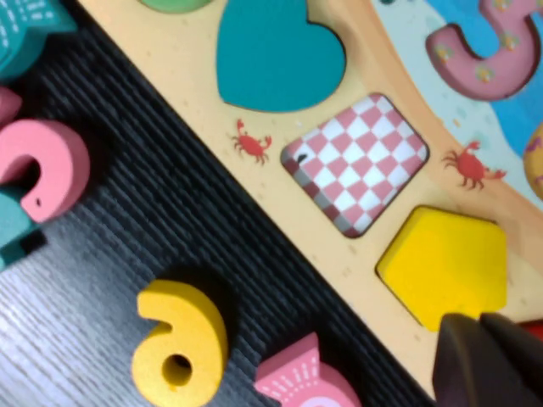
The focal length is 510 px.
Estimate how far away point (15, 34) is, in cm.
14.3
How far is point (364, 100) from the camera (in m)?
0.143
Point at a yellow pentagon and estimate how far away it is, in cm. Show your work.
Position in the image: (445, 263)
Endpoints: (397, 234), (504, 305)
Size in pixels = sqrt((504 - 397)^2 + (305 - 234)^2) = 128 px
Actual size ≈ 3.5 cm
Depth = focal length * actual size / size in pixels = 510 * 3.5 / 128 = 13.9 cm
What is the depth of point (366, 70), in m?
0.140
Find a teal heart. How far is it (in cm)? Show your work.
Position in the image: (276, 56)
Endpoints: (216, 55), (344, 55)
Size in pixels = 344 - 216 = 128 px
Actual size ≈ 3.4 cm
Depth = focal length * actual size / size in pixels = 510 * 3.4 / 128 = 13.5 cm
